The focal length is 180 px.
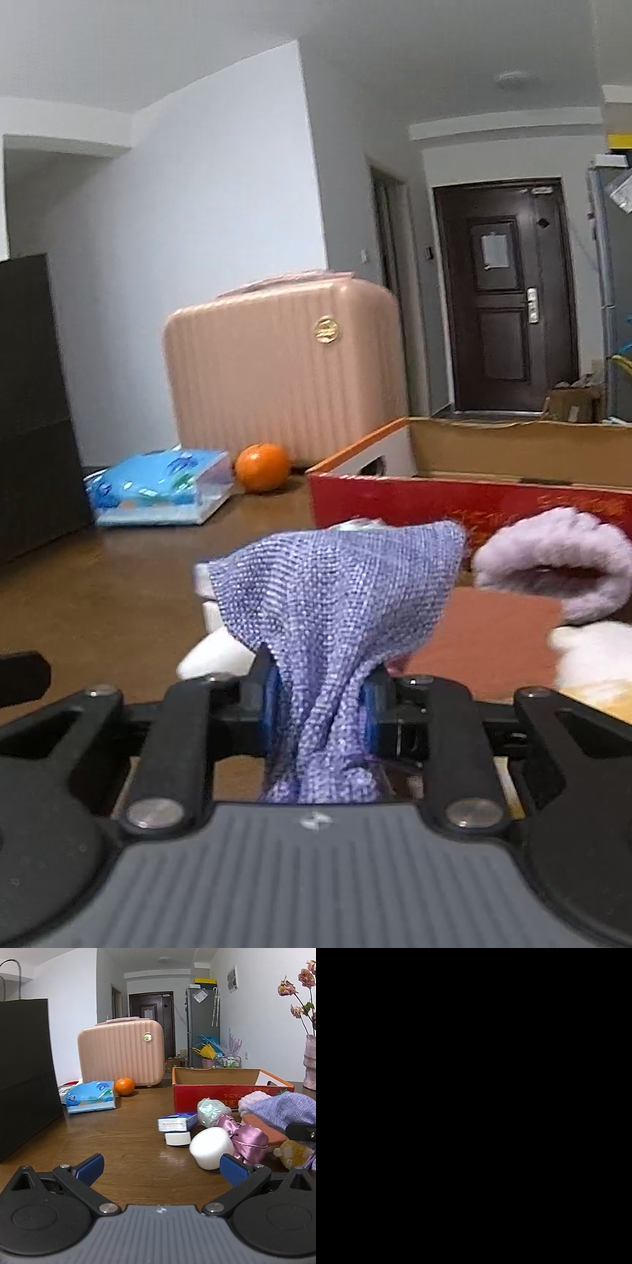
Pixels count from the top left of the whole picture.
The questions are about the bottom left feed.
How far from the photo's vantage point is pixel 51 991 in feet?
7.397

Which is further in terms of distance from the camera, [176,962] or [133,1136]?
[176,962]

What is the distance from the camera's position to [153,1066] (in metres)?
0.603

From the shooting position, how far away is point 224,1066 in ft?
6.723

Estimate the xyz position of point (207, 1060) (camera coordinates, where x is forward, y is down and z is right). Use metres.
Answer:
(2.685, -0.712, 0.761)

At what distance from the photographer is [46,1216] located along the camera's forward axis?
1.81 inches

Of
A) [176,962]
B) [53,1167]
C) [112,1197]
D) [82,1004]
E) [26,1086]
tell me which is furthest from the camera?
[176,962]

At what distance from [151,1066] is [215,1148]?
0.431m

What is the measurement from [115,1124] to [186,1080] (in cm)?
32.3

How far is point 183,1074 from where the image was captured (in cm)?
61.3

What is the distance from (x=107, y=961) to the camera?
2.500 m

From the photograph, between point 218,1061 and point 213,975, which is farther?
point 213,975

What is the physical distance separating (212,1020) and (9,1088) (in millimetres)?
3153

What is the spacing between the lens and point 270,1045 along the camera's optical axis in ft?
4.241

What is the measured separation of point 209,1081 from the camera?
61.4 cm

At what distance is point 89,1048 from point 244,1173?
61.3 centimetres

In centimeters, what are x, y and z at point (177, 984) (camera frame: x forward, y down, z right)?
(396.1, -319.8, 48.2)
